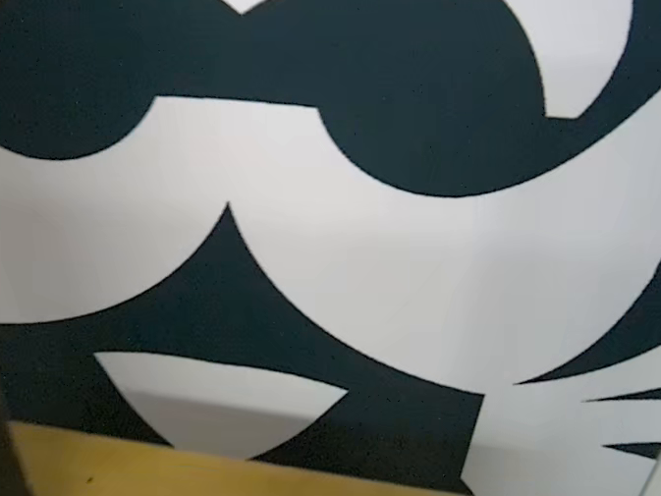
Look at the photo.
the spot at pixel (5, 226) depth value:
27 cm
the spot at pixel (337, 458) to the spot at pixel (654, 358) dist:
14 cm
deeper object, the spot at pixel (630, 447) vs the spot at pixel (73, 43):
the spot at pixel (630, 447)
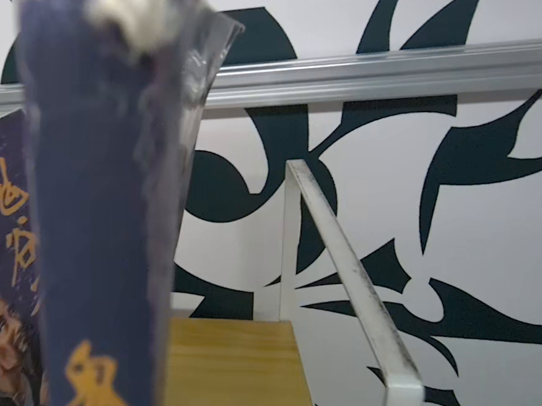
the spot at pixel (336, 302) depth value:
53 cm
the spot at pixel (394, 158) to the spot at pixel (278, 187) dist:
11 cm
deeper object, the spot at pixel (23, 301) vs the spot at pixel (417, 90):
the spot at pixel (417, 90)
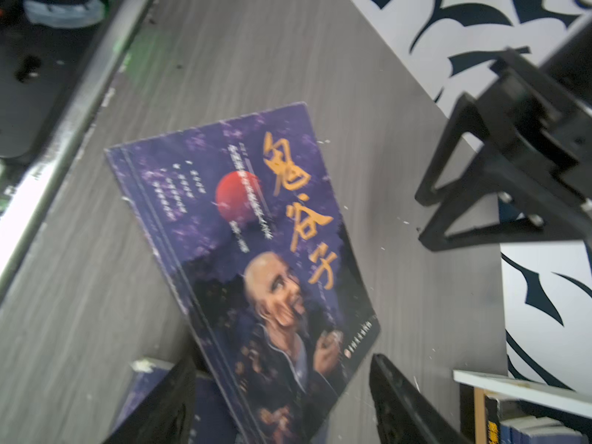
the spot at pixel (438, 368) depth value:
33 cm
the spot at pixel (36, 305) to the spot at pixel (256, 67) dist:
22 cm
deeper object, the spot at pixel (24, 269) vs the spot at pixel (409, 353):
the spot at pixel (409, 353)
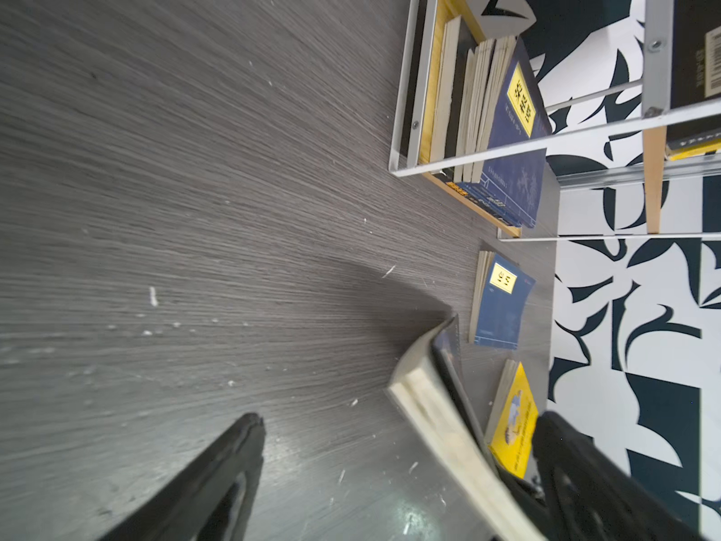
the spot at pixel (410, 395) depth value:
19 cm
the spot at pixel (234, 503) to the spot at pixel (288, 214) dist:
17 cm
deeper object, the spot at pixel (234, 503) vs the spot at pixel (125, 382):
the spot at pixel (125, 382)
